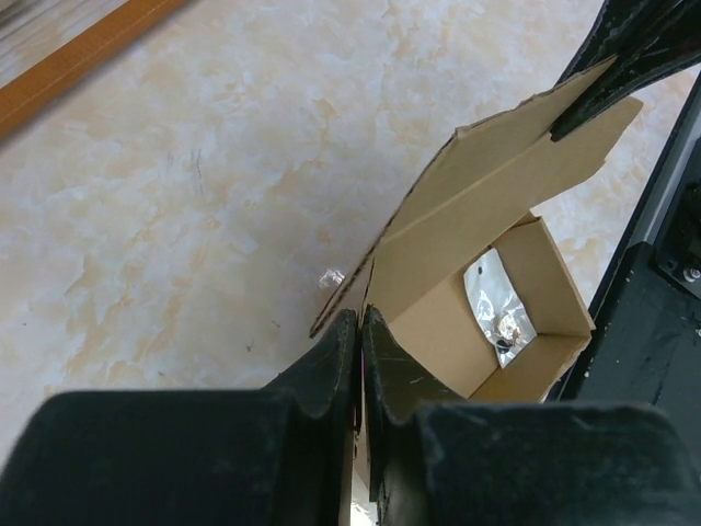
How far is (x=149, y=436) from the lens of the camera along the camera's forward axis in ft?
0.105

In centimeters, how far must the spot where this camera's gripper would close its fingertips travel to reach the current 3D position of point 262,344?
15.1

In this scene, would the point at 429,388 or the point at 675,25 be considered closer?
the point at 429,388

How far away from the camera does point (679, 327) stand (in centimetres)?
37.1

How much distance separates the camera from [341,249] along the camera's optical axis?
31.7cm

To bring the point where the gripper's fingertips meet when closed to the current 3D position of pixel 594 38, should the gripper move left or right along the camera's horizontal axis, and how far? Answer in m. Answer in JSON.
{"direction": "right", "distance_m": 0.066}

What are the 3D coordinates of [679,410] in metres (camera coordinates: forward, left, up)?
(0.343, -0.262, -0.119)

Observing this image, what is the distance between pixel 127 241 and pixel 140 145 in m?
0.073

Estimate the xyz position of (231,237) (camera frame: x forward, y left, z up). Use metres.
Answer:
(0.298, 0.087, 0.018)

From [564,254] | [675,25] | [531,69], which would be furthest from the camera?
[531,69]

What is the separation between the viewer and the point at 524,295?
0.320m

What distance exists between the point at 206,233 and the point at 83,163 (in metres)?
0.094

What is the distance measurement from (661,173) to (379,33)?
0.317m

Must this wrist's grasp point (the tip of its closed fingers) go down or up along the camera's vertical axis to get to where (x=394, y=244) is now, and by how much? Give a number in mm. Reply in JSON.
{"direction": "up", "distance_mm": 25}

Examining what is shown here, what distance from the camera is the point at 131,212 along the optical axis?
286mm

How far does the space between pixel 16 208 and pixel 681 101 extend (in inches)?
25.14

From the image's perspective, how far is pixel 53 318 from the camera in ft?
0.835

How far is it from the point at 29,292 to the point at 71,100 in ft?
0.456

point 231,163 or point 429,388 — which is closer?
point 429,388

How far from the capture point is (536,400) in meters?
0.033

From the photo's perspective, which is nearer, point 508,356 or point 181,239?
point 181,239

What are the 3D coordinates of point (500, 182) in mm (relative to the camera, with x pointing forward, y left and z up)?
(168, -57, 32)

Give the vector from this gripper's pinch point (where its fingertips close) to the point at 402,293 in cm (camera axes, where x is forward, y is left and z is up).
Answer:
(2.8, -1.8, 0.7)

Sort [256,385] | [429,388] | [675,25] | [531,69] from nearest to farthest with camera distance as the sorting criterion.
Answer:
[429,388], [675,25], [256,385], [531,69]

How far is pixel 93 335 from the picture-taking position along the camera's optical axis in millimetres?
257

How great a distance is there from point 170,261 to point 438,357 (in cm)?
19.2

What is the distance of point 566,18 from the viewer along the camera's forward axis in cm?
47.2
